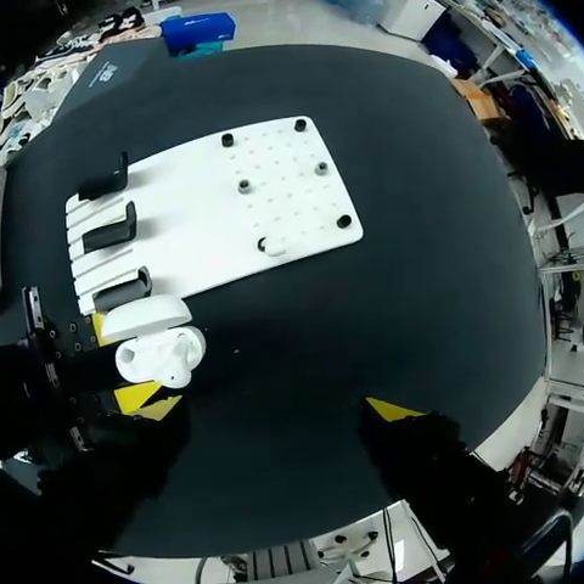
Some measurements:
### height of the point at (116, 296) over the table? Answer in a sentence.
Measured up from the table, the point at (116, 296) is at 32 mm.

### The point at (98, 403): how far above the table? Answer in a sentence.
Relative to the table, the height of the point at (98, 403) is 102 mm.

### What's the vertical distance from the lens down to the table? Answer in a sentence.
The lens's height over the table is 237 mm.

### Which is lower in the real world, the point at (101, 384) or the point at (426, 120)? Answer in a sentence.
The one that's lower is the point at (426, 120).

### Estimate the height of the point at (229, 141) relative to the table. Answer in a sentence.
The point at (229, 141) is 18 mm above the table.

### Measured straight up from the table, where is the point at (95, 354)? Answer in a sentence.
The point at (95, 354) is 106 mm above the table.

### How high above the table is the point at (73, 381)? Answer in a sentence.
Relative to the table, the height of the point at (73, 381) is 105 mm.

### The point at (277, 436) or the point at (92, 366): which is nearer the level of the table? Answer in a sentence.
Of the point at (277, 436) and the point at (92, 366), the point at (277, 436) is lower.

